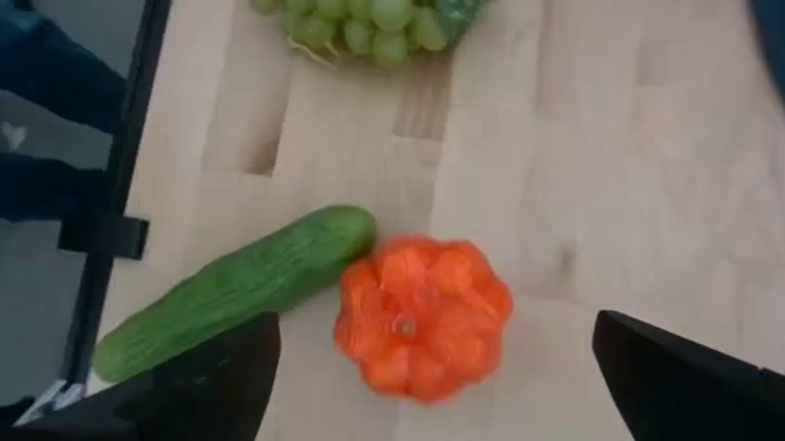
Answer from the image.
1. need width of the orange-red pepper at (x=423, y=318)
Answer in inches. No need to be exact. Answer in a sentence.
The true width of the orange-red pepper at (x=423, y=318) is 3 in.
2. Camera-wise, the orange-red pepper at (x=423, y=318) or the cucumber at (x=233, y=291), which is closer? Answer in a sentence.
Of the orange-red pepper at (x=423, y=318) and the cucumber at (x=233, y=291), the one in front from the camera's view is the orange-red pepper.
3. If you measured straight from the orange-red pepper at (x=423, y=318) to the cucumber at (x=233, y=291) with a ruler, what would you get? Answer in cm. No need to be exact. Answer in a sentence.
Measured point to point, the orange-red pepper at (x=423, y=318) and the cucumber at (x=233, y=291) are 10 cm apart.
